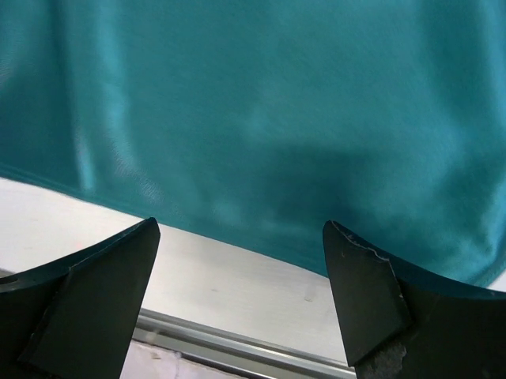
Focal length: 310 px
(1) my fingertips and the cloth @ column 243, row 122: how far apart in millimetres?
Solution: 53
